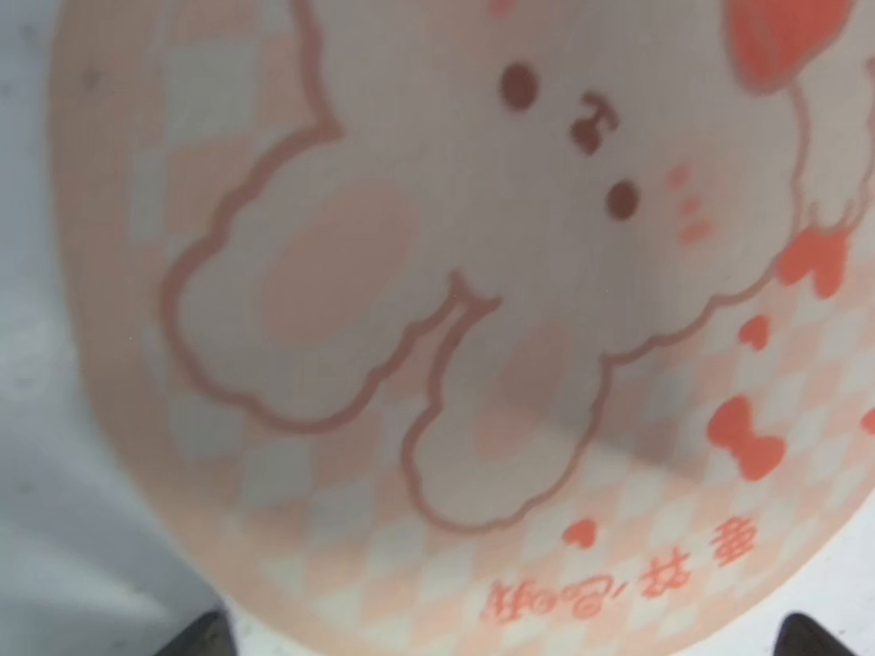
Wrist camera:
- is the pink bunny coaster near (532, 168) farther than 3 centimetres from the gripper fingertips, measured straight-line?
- Yes
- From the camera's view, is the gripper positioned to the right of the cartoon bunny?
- No
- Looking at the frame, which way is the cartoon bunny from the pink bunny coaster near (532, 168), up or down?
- Up
